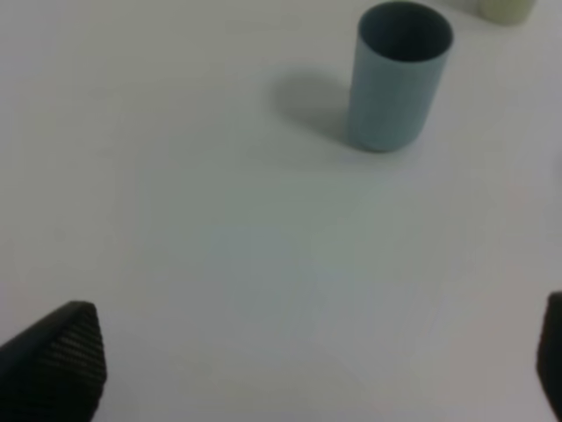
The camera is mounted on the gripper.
Checking point <285, 399> against point <477, 198>, the farther from the camera turns out to be point <477, 198>.
From where the picture was taken, point <392, 373> is about 0.311 m away.
The distance between the lens and point <459, 47> is 0.509 m.
The scene depth at point <326, 358> is 0.316 m.
The depth of point <229, 159> is 0.419 m.
The estimated distance from point <229, 159> to point <285, 399> is 0.192 m.
The camera sees point <470, 54> at a depth of 0.504 m.
